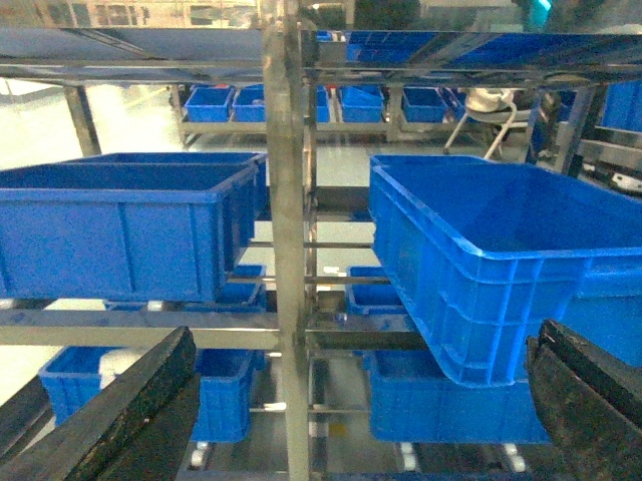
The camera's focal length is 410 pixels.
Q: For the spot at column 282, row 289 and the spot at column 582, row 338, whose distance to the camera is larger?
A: spot at column 282, row 289
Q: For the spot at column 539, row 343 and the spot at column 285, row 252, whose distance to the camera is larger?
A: spot at column 285, row 252
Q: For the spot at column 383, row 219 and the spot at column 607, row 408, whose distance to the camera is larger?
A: spot at column 383, row 219
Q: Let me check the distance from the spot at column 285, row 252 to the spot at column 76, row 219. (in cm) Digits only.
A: 30.9
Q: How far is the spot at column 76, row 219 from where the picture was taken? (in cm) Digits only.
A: 56.5
